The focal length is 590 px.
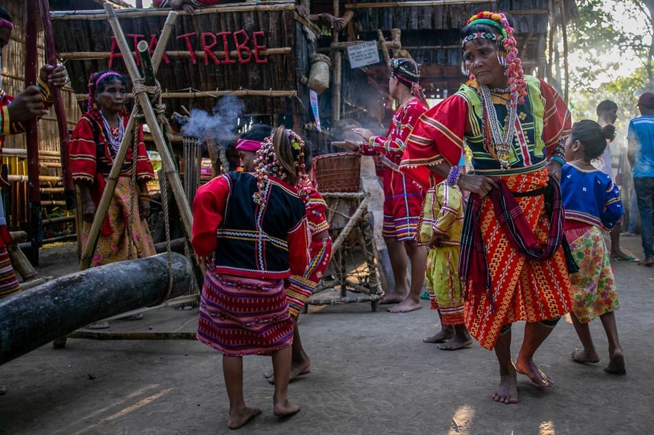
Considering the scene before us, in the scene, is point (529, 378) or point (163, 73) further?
point (163, 73)

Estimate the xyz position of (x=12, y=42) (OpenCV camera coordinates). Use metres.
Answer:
(-5.78, -3.23, 10.87)

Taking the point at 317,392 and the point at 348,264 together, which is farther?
the point at 348,264

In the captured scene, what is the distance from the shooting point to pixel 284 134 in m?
3.20

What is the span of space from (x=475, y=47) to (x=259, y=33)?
14.0ft

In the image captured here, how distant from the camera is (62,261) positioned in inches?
338

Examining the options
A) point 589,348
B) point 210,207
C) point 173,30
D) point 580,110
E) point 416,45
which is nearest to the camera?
point 210,207

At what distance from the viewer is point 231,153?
7.70 m

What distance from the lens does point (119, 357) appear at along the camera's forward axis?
4.30 meters

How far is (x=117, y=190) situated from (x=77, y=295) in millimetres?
1808

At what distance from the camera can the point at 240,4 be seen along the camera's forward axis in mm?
6887

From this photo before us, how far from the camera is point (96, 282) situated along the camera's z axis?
12.3 ft

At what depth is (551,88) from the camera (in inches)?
134

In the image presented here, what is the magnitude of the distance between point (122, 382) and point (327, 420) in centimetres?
148

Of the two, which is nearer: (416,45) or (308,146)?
(308,146)

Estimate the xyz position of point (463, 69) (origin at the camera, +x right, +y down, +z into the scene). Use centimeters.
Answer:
(78, -84, 337)

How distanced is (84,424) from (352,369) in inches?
64.1

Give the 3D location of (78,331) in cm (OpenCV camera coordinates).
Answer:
(-190, 88, 453)

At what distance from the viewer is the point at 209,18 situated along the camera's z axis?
700 centimetres

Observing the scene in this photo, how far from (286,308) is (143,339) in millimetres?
1817

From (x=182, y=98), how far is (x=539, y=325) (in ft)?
18.0

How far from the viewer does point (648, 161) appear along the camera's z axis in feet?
25.7

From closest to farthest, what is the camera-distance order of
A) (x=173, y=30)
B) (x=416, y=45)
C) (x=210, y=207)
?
(x=210, y=207) → (x=173, y=30) → (x=416, y=45)
